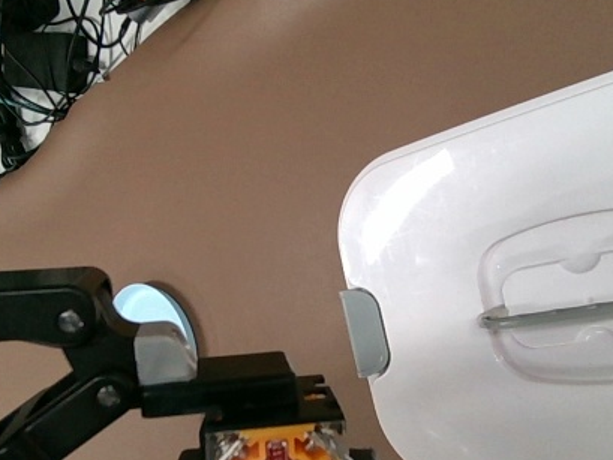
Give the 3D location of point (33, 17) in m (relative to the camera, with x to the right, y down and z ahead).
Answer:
(-0.420, -0.327, 0.917)

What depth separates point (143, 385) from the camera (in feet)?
0.472

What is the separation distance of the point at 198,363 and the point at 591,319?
0.853 feet

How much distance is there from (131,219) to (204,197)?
156mm

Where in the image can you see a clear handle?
[591, 300]

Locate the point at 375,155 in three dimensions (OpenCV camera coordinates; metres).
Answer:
(0.069, -0.074, 0.584)

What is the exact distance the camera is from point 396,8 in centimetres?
55.8

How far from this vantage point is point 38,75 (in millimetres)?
919

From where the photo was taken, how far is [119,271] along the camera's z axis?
86.1cm

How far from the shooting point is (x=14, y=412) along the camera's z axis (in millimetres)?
152

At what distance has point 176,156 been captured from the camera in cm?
76.3

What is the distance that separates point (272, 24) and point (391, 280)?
0.369m

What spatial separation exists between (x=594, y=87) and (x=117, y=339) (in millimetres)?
292

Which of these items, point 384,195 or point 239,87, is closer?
point 384,195

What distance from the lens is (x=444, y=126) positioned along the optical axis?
1.765 feet

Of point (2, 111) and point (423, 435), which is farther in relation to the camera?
point (2, 111)

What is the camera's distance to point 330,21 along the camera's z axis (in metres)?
0.605
